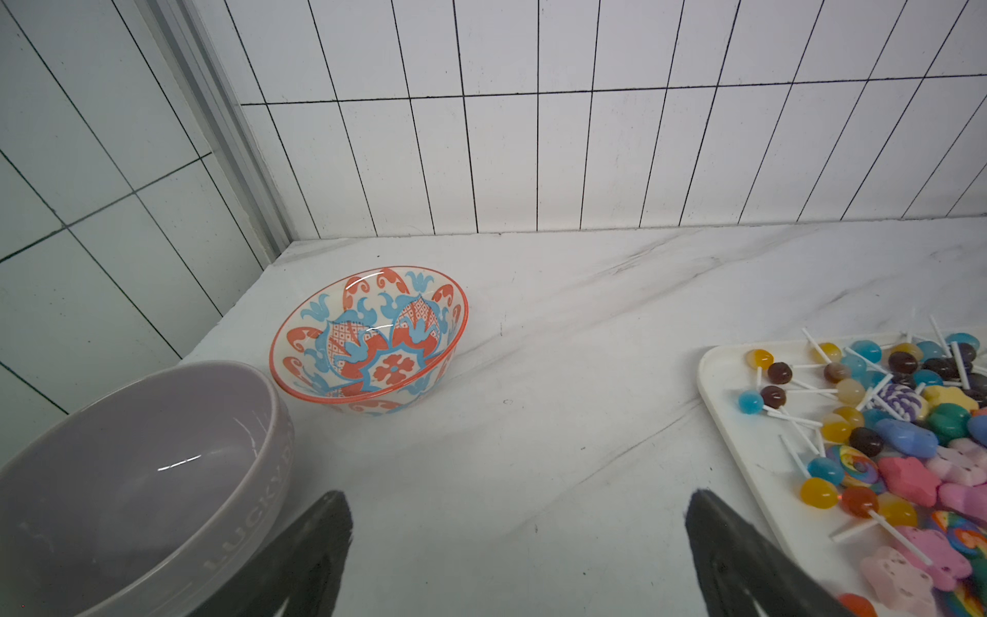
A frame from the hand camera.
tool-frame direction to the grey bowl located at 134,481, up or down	down
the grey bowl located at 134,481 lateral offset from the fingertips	left 7.1 inches
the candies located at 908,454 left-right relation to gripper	right
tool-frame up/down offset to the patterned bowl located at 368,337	down 1.8 inches
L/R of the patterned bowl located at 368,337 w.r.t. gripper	left
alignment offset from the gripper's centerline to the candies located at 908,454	right 8.5 inches, down 2.5 inches
